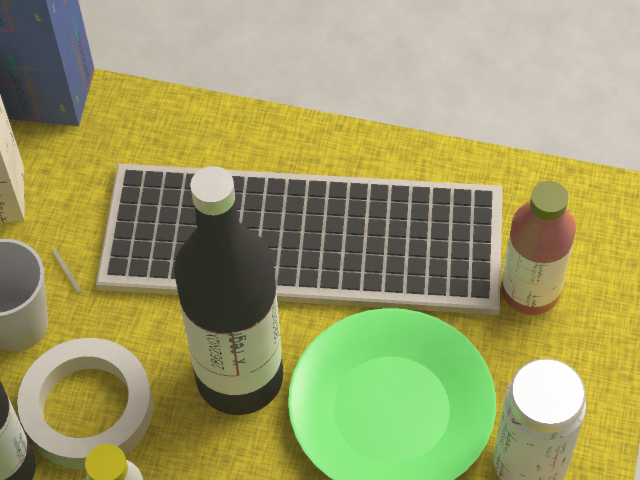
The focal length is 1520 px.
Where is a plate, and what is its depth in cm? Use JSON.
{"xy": [392, 398], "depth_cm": 130.1}
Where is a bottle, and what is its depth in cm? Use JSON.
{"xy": [228, 302], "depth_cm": 113.7}
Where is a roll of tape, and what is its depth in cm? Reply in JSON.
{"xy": [70, 363], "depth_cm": 131.0}
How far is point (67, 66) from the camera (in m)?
1.393
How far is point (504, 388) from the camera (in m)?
1.309
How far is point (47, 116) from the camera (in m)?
1.452
